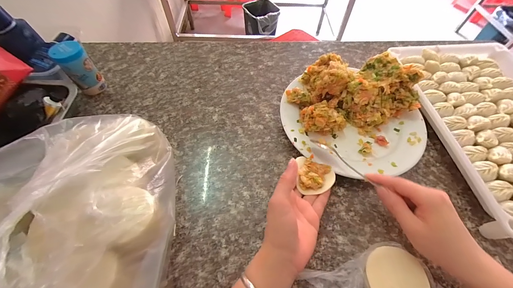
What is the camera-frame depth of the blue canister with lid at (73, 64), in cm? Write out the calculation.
Opposite edges: (57, 43), (103, 91)
True size across the view ≈ 12.5 cm
Size in the image = sqrt((103 - 57)^2 + (91 - 43)^2) = 66 px
Focal length ≈ 220 px
Depth = focal length * true size / size in the image = 220 * 12.5 / 66 = 41.7 cm
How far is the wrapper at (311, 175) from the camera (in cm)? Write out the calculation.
Opposite edges: (297, 176), (335, 176)
True size across the view ≈ 5.6 cm
Size in the image = 335 - 297 = 38 px
Depth = focal length * true size / size in the image = 220 * 5.6 / 38 = 32.4 cm
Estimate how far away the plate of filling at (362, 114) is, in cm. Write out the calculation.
Opposite edges: (280, 116), (422, 117)
True size across the view ≈ 23.9 cm
Size in the image = sqrt((422 - 280)^2 + (117 - 116)^2) = 142 px
Depth = focal length * true size / size in the image = 220 * 23.9 / 142 = 37.0 cm
